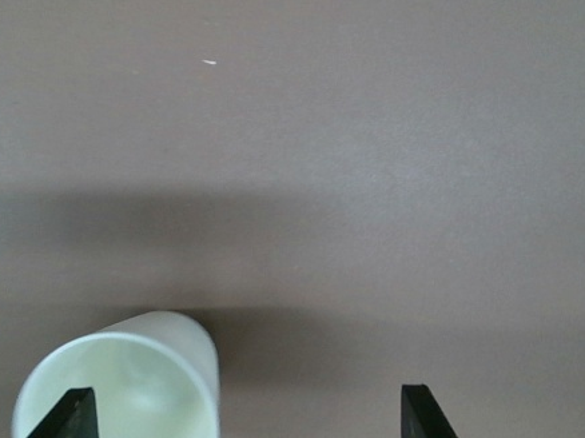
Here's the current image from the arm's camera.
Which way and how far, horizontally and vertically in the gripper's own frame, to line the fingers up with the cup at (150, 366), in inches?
It's 2.3 inches left and 1.5 inches down.

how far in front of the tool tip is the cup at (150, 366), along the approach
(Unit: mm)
Around 104 millimetres forward.

